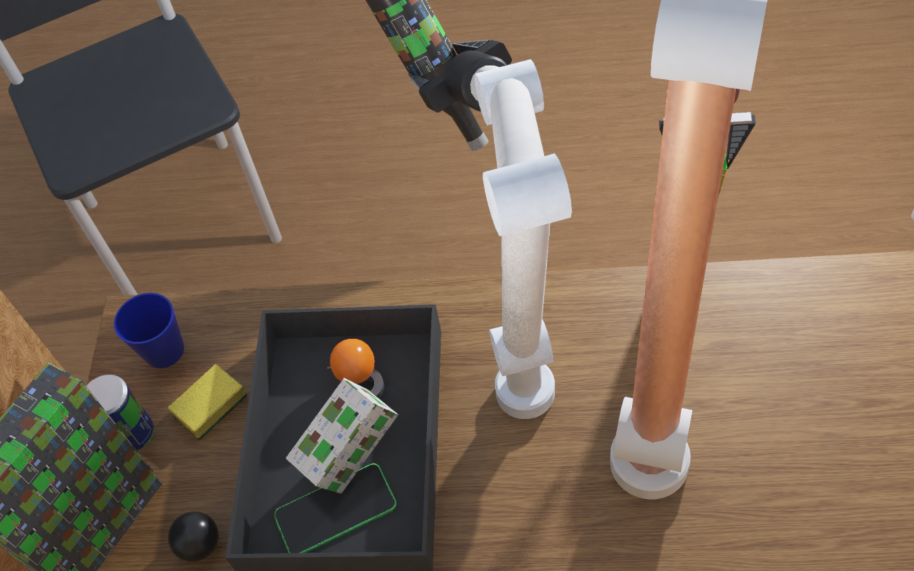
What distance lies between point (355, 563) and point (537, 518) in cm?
25.1

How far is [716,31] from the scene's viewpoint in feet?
2.974

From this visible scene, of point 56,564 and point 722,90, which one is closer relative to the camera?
point 722,90

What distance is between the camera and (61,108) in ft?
7.885

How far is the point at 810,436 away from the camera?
1469 mm

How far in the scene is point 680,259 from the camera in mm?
1110

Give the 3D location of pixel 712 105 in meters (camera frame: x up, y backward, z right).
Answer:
(0.163, -0.964, 0.232)

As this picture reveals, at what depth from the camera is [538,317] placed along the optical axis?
1296 mm

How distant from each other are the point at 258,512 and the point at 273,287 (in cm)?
38.1

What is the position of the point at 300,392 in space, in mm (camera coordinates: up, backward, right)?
(-160, -1582, -233)

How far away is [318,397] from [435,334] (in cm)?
20.0

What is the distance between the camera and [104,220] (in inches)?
110.64

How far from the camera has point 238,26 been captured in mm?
3194

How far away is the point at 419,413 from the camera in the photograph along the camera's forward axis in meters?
1.544

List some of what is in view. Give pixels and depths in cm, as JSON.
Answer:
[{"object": "cup", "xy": [148, 324], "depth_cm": 164.0}, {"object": "bottle", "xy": [425, 53], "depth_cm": 154.2}]

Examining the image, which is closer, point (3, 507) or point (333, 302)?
point (3, 507)

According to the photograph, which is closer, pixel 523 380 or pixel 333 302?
pixel 523 380

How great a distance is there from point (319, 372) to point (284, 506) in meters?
0.217
